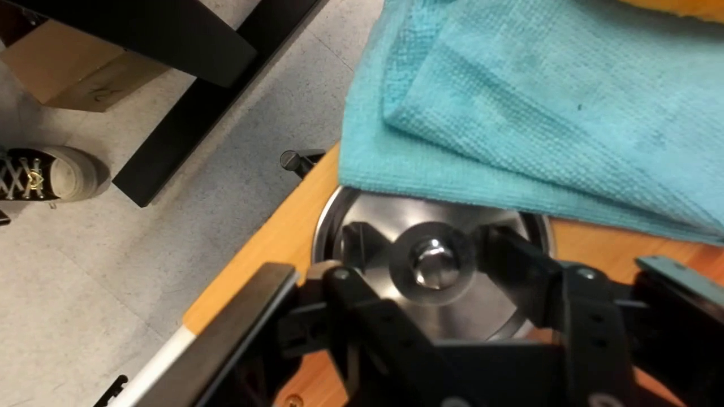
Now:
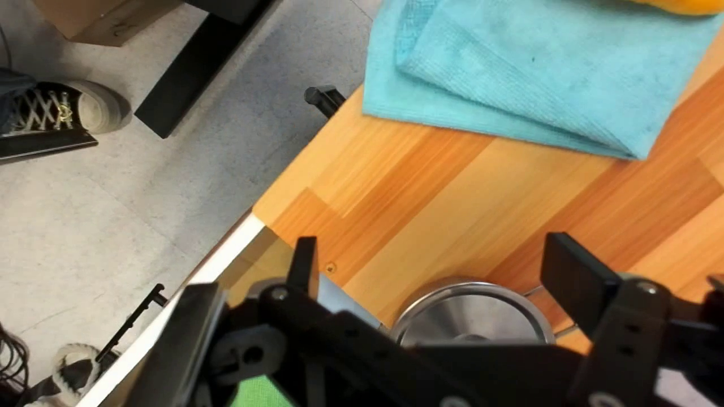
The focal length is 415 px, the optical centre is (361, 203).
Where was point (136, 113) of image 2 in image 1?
[114, 180]
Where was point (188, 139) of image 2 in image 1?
[169, 207]
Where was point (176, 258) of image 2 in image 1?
[149, 341]
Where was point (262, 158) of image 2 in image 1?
[248, 227]
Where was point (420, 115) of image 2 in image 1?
[420, 185]
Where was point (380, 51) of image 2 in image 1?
[362, 99]
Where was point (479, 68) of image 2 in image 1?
[503, 119]
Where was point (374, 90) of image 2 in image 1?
[354, 151]
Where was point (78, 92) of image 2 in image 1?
[51, 158]
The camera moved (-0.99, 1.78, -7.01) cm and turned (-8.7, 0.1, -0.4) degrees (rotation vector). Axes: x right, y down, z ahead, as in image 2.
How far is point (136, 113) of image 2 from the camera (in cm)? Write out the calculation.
In image 1: (114, 180)
Lens distortion: small
With the camera's turn undone = (114, 180) rotated by (8.7, -0.1, 0.4) degrees = (108, 114)
Parallax in x = 108 - 136 = -28 px
Pixels from centre = 108 - 361 = -253 px
Depth = (focal length × move right - pixels from centre × move ahead) / parallax = (415 × (-0.99) - (-253) × (-7.01)) / (-28) = (-410.85 - 1773.53) / (-28) = -2184.38 / (-28) = 78.0 cm
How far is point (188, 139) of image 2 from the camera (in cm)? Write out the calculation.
In image 1: (169, 207)
Lens distortion: small
With the camera's turn undone = (169, 207) rotated by (8.7, -0.1, 0.4) degrees = (166, 142)
Parallax in x = 166 - 188 = -22 px
Pixels from centre = 166 - 361 = -195 px
Depth = (focal length × move right - pixels from centre × move ahead) / parallax = (415 × (-0.99) - (-195) × (-7.01)) / (-22) = (-410.85 - 1366.95) / (-22) = -1777.8 / (-22) = 80.8 cm
